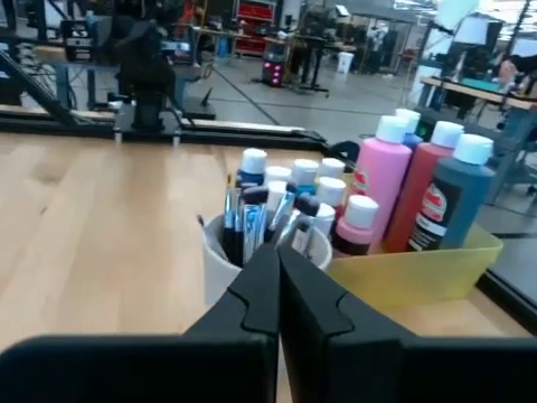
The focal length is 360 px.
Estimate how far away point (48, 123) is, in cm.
66.3
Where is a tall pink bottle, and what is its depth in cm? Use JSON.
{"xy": [384, 157], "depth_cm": 36.8}
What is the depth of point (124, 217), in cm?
44.4
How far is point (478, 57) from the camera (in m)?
3.29
